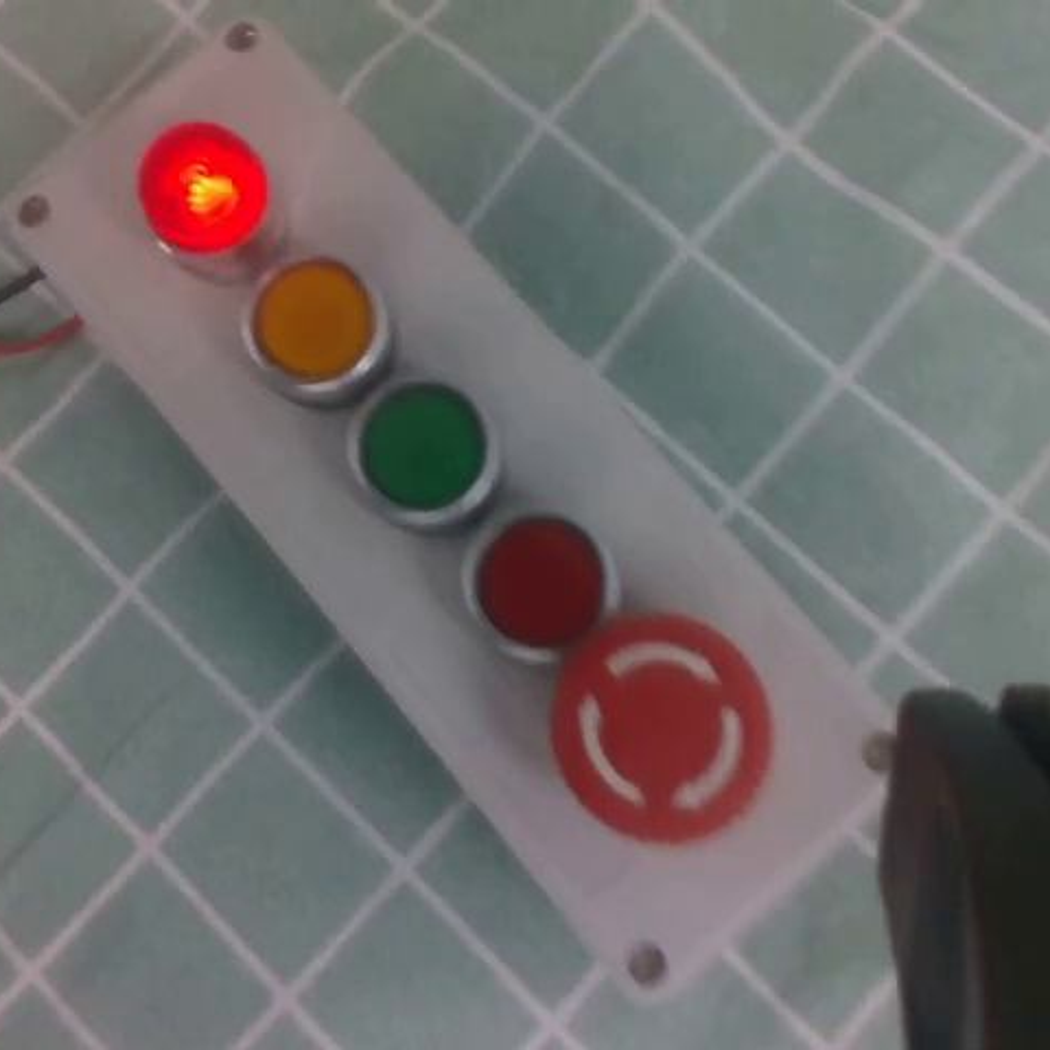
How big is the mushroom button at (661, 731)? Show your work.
True span ≈ 4.1 cm
Edges: (661, 613), (661, 843)
Span in the image = 843 - 613 = 230 px
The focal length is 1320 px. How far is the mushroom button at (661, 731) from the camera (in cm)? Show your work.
Distance = focal length * true span / span in the image = 1320 * 4.1 / 230 = 23.5 cm
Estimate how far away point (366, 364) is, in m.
0.26
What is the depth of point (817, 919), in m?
0.31
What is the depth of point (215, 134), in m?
0.27
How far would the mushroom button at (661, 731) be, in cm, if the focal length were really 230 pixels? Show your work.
Distance = focal length * true span / span in the image = 230 * 4.1 / 230 = 4.1 cm
